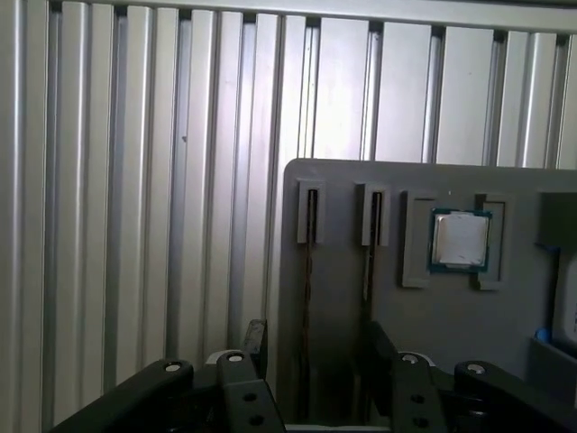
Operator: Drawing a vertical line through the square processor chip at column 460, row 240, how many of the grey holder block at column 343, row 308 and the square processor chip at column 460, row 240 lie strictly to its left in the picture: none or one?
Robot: one
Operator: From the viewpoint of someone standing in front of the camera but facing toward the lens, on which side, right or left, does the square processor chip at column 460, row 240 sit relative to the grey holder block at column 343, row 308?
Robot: left
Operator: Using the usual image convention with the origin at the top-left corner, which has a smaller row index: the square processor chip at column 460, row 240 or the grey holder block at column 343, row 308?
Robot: the square processor chip
